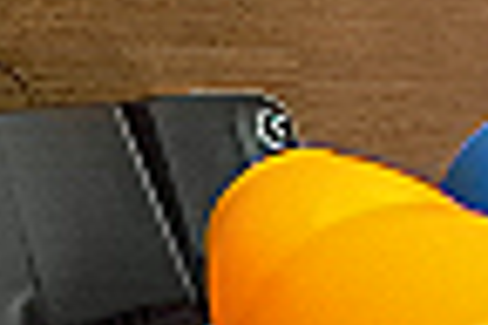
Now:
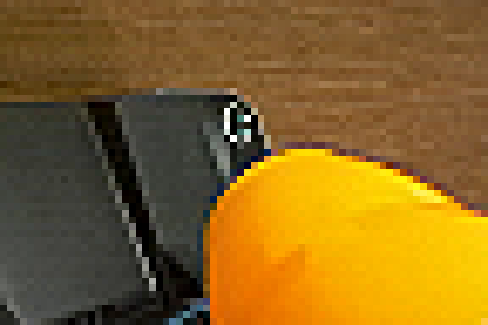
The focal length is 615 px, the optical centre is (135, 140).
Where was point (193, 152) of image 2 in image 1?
[225, 153]
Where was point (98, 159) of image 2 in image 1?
[132, 159]
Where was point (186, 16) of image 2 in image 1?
[215, 15]
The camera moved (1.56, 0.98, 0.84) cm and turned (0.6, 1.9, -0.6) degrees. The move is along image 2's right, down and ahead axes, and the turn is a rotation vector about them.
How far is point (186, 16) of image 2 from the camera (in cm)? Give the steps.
Same point in image 1: (215, 15)
Lens distortion: small
Corrected for the turn = (215, 15) rotated by (-0.6, -1.9, 0.6) degrees = (195, 23)
Parallax in x = 195 - 186 = 9 px, too small to triangulate
Estimated depth ~ 99.6 cm
